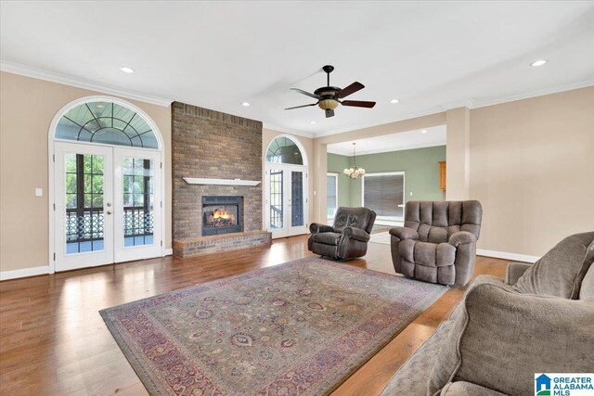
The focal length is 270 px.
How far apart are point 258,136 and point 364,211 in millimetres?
3119

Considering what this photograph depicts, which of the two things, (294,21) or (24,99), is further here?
(24,99)

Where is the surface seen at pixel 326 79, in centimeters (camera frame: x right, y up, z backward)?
(44, 178, -408)

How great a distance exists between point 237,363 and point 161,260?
11.5 feet

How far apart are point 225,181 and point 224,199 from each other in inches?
16.7

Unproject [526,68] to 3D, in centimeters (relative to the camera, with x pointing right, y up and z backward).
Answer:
(313, 177, -371)

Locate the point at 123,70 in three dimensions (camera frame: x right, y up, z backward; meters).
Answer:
(-2.41, 1.77, -3.79)

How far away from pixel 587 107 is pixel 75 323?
23.3 feet

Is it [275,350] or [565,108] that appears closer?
[275,350]

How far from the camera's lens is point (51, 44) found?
3.11 meters

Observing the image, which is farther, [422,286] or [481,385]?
[422,286]

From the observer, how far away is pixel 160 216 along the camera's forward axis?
505cm

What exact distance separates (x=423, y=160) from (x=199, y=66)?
7.85 meters

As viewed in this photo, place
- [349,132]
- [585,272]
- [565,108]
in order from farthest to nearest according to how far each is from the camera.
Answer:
[349,132] > [565,108] > [585,272]

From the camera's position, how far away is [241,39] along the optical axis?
303 cm

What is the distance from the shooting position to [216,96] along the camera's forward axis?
4.88 m

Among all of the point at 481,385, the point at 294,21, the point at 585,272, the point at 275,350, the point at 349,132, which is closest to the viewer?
the point at 481,385

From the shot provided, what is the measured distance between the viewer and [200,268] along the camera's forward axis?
4.22 m

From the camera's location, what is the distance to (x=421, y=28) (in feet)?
9.26

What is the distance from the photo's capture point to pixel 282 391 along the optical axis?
163cm

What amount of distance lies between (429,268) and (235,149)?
4.46m

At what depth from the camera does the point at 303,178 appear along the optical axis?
771 centimetres

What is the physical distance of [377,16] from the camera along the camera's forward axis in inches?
104
